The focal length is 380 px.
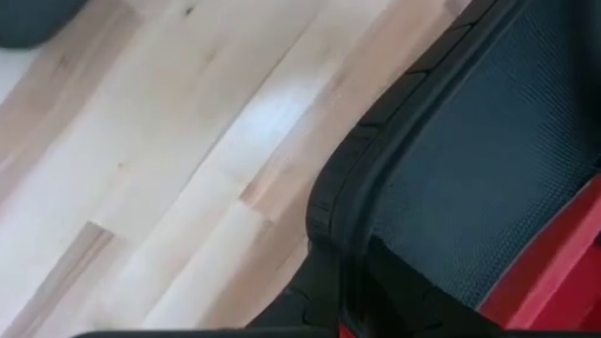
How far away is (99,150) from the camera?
11.69 inches

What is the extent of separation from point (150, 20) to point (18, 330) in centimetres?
26.8

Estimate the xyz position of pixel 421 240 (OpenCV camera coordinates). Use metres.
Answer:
(0.046, 0.028, 0.144)

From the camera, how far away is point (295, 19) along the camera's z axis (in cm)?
32.4

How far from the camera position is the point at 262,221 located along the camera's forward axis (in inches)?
14.22

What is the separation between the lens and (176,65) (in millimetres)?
301

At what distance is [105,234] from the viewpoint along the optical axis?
1.031ft

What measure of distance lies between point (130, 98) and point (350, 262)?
0.26 metres

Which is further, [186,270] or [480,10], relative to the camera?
[186,270]

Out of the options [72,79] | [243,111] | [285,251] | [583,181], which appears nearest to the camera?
[583,181]

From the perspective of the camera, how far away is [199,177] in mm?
329

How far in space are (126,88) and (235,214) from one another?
0.14 m

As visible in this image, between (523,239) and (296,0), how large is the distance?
0.25m

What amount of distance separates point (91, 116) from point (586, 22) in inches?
12.18

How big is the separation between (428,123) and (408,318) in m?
0.06

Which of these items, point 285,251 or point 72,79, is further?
point 285,251

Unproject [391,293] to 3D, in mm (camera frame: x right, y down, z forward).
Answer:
(17, 23, 70)

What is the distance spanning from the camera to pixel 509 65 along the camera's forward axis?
15.7 centimetres

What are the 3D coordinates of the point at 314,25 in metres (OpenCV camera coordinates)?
(0.012, -0.122, 0.331)

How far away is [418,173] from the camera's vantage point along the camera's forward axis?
0.466 feet

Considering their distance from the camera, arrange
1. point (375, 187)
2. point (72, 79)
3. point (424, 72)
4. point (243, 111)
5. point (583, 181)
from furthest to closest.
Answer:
point (243, 111), point (72, 79), point (583, 181), point (424, 72), point (375, 187)

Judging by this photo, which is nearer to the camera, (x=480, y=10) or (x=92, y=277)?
(x=480, y=10)

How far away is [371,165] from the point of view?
101 mm
